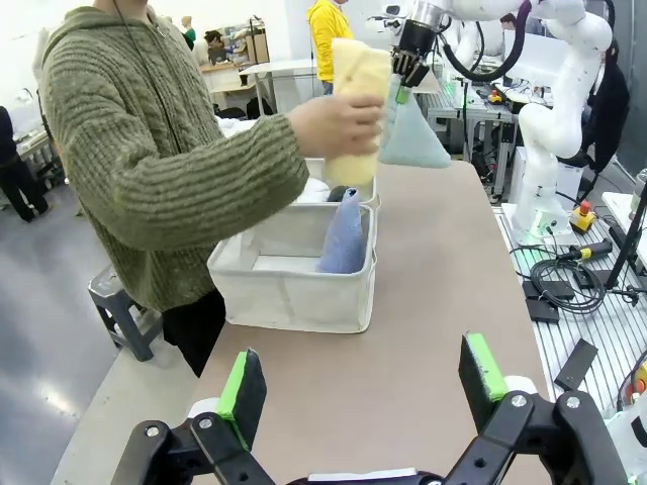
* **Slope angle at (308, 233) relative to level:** 88 deg
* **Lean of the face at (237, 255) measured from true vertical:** 6 deg
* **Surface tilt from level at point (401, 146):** 89 deg
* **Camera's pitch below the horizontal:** 37 deg
